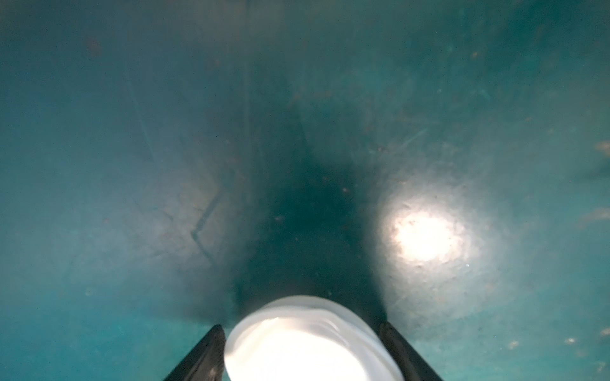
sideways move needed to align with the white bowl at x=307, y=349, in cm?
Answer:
right: 0.3 cm
